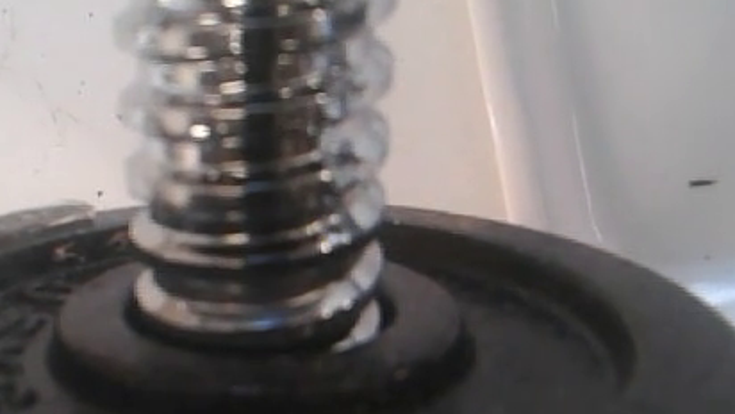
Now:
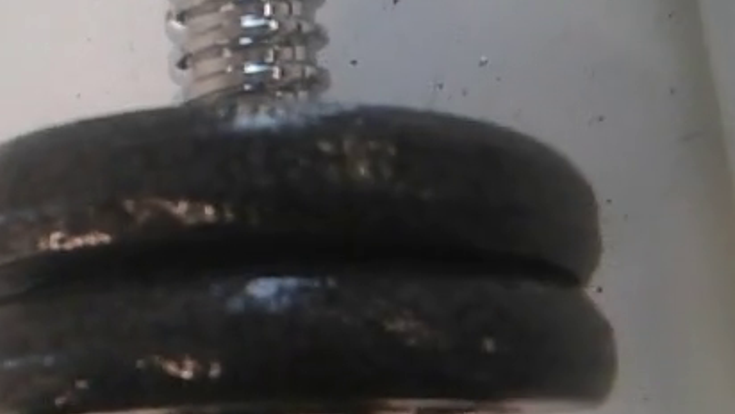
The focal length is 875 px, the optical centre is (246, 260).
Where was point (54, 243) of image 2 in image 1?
moved
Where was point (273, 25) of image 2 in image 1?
moved
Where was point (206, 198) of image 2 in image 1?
moved
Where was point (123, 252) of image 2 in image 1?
moved
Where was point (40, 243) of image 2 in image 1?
moved
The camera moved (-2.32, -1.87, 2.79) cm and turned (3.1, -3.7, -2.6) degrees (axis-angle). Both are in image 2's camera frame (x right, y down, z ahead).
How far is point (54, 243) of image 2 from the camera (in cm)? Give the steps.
Match in image 1: it moved, so can't triangulate
Depth ≈ 8.4 cm
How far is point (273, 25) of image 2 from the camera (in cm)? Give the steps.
Match in image 1: it moved, so can't triangulate
Depth ≈ 10.9 cm
